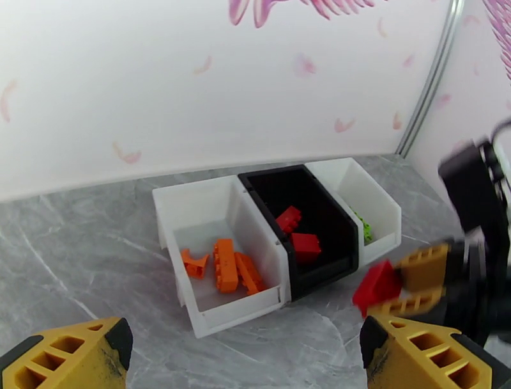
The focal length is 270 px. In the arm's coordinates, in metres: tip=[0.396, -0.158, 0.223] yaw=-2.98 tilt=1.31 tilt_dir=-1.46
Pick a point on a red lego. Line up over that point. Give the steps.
Red lego: at (380, 285)
Going straight down, the gripper lands: below the image
Gap right in the image ≈ 0.111 m
Gap up in the image ≈ 0.056 m
Image right, in the arm's axes = (cos(yaw), sin(yaw)) = (cos(-2.98), sin(-2.98)) = (-0.987, -0.161)
Image up, in the arm's axes = (-sin(yaw), cos(yaw)) = (0.161, -0.987)
Move = gap right × image right + gap up × image up = 0.111 × (-0.987, -0.161) + 0.056 × (0.161, -0.987) = (-0.101, -0.073) m
Target = tip + move = (0.396, -0.158) + (-0.101, -0.073) = (0.295, -0.231) m
Distance to move = √((-0.101)² + (-0.073)²) = 0.125 m
Lined up already (within 0.02 m)? 0.125 ≥ 0.02, so no
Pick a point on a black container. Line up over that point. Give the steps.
Black container: at (275, 189)
Going straight down, the gripper lands: below the image
Gap right in the image ≈ 0.073 m
Gap up in the image ≈ 0.292 m
Image right, in the arm's axes = (cos(yaw), sin(yaw)) = (cos(-2.98), sin(-2.98)) = (-0.987, -0.161)
Image up, in the arm's axes = (-sin(yaw), cos(yaw)) = (0.161, -0.987)
Move = gap right × image right + gap up × image up = 0.073 × (-0.987, -0.161) + 0.292 × (0.161, -0.987) = (-0.025, -0.300) m
Target = tip + move = (0.396, -0.158) + (-0.025, -0.300) = (0.371, -0.458) m
Distance to move = √((-0.025)² + (-0.300)²) = 0.301 m
Lined up already (within 0.02 m)? 0.301 ≥ 0.02, so no
